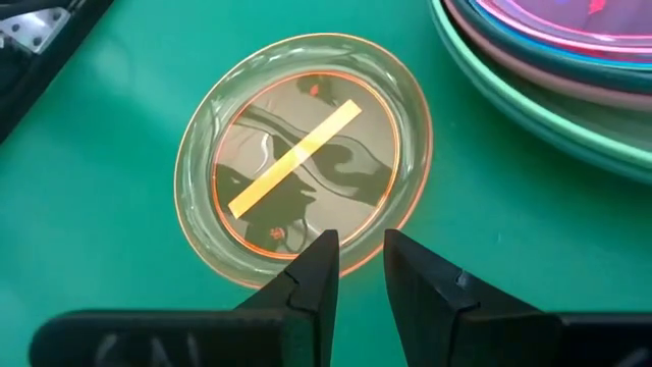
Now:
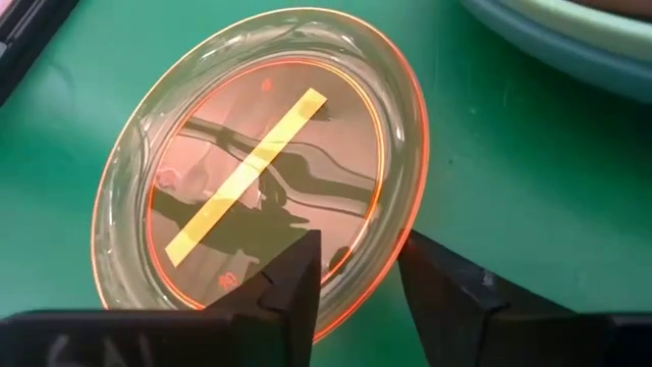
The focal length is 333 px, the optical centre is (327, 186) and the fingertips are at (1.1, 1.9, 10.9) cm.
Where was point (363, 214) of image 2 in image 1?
[374, 203]
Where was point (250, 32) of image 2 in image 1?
[311, 47]
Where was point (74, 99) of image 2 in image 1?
[134, 73]
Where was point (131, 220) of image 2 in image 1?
[204, 179]
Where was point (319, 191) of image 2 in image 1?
[344, 183]
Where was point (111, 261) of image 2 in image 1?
[194, 215]
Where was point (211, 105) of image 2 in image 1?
[269, 97]
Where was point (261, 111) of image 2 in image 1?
[309, 110]
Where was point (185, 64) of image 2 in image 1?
[255, 62]
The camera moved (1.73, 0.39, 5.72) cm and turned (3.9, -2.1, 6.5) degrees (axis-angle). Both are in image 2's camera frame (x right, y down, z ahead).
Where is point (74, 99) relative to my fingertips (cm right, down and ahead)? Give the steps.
In image 1: (134, 73)
Lens distortion: small
With the camera's turn undone = (134, 73) rotated by (-3.9, 2.1, -6.5) degrees = (143, 121)
Disparity in x = 143 − 74 = 69 px
Pixels from centre = 143 − 327 = -184 px
Depth = (focal length × move right − pixels from centre × move ahead) / disparity = (333 × 1.73 − (-184) × 5.72) / 69 = (576.09 − (-1052.48)) / 69 = 1628.57 / 69 = 23.6 cm
Right of the camera ≈ -18.2 cm
Down from the camera ≈ -6.3 cm
Offset = (right, down, depth) − fingertips = (-18.2, -6.3, 23.6) − (1.1, 1.9, 10.9) = (-19.3, -8.2, 12.7) cm
If I closed now, would that point be between the fingertips? no
